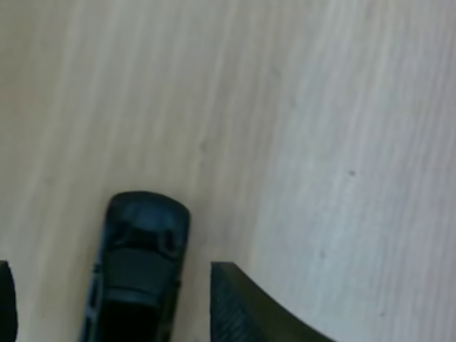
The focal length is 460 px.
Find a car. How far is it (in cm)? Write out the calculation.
Location: (132, 329)
Endpoints: (87, 300), (174, 317)
Size in the image = sqrt((174 - 87)**2 + (317 - 300)**2) = 89 px
Real size ~ 2.6 cm
Distance = focal length * real size / size in the image = 460 * 2.6 / 89 = 13.4 cm
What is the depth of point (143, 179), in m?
0.16
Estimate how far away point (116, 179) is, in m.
0.16
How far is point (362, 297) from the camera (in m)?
0.15
